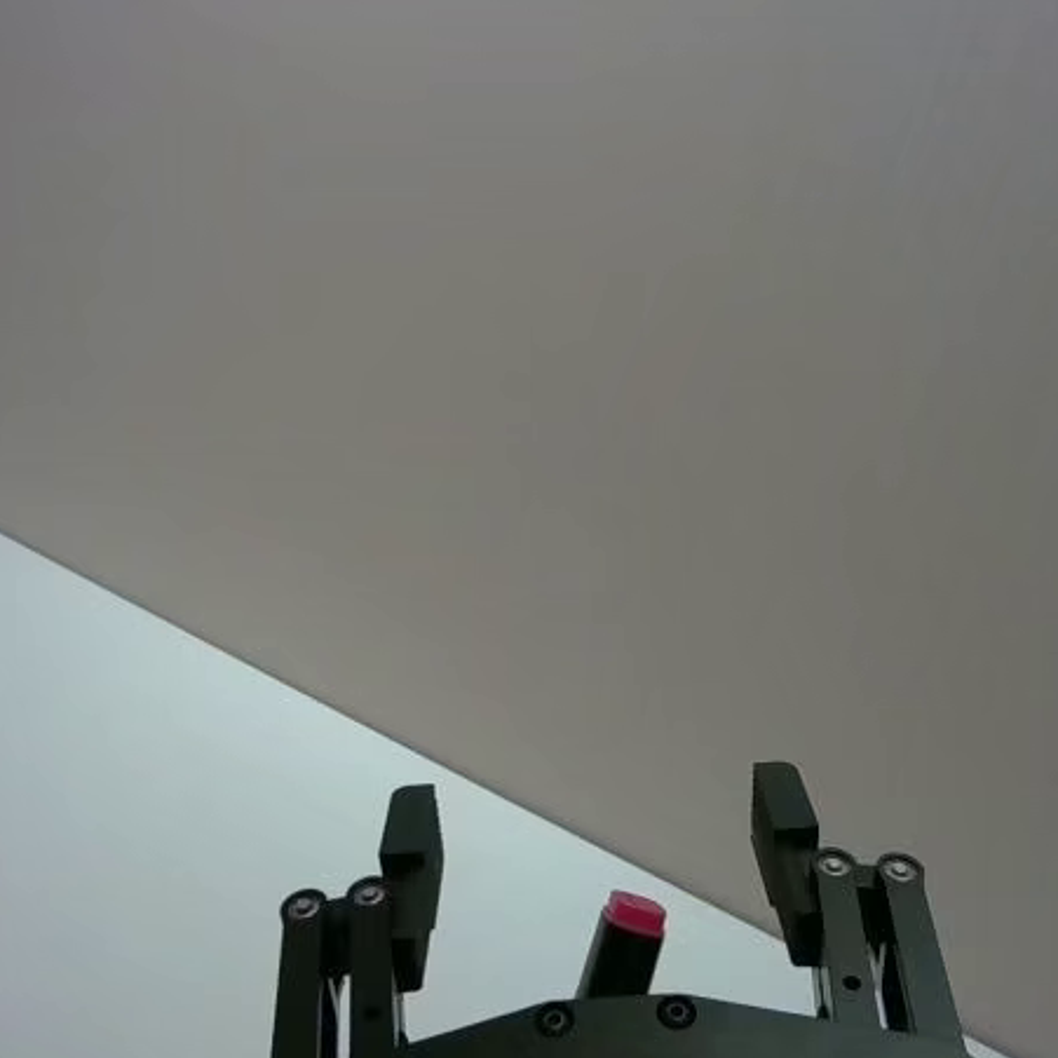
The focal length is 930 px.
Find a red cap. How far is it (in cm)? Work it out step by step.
Pixel: (629, 911)
Edge pixels: (606, 907), (663, 921)
Size in pixels = √((663 - 606)² + (921 - 907)²) = 59 px
Real size ≈ 1.3 cm
Distance = focal length · real size / size in pixels = 930 · 1.3 / 59 = 20.5 cm
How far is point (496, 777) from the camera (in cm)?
50.4
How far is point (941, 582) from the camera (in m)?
0.37
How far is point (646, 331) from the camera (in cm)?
41.4
